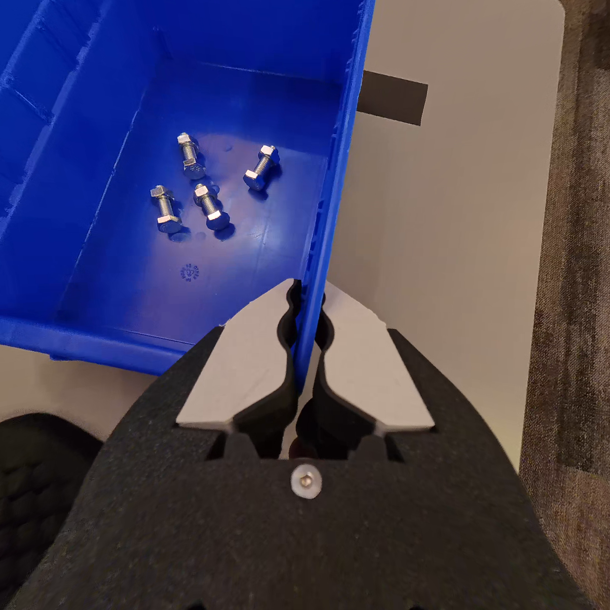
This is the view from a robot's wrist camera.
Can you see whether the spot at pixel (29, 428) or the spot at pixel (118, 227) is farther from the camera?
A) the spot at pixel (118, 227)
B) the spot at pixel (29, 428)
A
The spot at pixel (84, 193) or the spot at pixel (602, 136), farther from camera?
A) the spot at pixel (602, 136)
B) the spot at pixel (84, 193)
A
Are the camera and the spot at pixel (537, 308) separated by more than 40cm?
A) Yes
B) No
A
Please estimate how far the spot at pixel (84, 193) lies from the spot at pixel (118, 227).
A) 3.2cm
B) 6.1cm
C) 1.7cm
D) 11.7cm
A
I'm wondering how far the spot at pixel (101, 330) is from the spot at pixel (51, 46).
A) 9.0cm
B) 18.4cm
B
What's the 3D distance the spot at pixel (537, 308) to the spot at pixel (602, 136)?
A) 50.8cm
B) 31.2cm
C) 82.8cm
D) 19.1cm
C
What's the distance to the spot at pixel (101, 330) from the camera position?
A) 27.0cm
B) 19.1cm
B
